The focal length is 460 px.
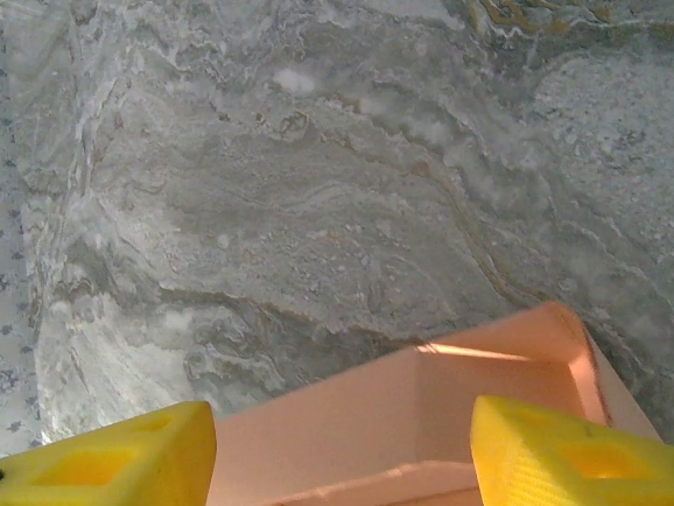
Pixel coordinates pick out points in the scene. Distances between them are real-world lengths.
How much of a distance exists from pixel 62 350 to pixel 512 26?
0.500 meters

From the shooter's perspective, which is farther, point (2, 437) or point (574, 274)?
point (2, 437)

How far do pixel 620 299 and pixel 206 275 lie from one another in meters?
0.248

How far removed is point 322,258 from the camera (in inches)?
10.06

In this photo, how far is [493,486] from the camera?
83 millimetres

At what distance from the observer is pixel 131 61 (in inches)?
14.35

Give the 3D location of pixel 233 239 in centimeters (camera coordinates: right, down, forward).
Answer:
(-6.8, -0.9, 30.0)

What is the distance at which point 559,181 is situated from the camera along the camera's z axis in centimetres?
18.0

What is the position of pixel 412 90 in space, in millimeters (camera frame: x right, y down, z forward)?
(36, -78, 217)

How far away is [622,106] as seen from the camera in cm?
16.6

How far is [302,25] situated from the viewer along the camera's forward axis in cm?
25.5

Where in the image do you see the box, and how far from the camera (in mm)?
[419, 412], 126 mm

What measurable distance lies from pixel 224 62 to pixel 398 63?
13.3 cm

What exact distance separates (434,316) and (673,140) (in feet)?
0.382

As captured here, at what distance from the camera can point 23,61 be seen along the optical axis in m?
0.497

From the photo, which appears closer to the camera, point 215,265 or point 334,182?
point 334,182

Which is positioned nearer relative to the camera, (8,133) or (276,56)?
(276,56)

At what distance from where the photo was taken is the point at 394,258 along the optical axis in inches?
8.97
